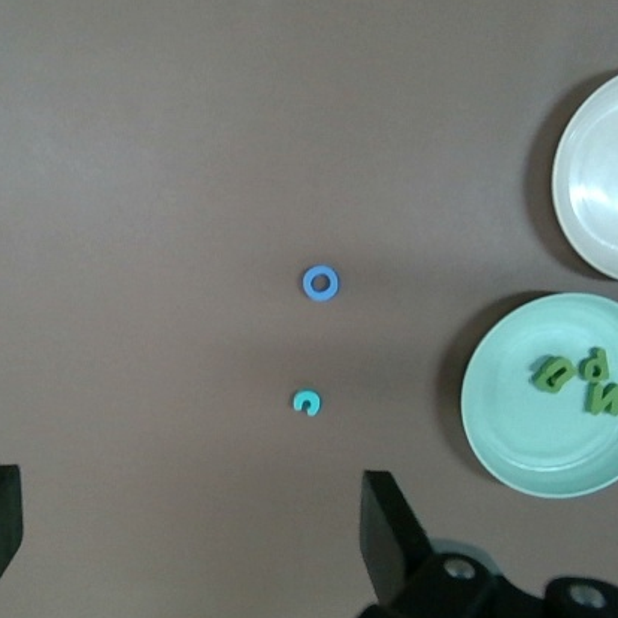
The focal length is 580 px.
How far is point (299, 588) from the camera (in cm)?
58.3
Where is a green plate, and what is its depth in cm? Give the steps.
Position in the image: (538, 438)
Endpoints: (565, 294), (565, 496)
Size in pixels = 496 - 294 = 202 px
Real size: about 19.7 cm
Distance from the camera = focal length * real size / size in pixels = 580 * 19.7 / 202 = 56.6 cm
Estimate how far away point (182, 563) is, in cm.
57.8
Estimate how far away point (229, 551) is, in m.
0.577
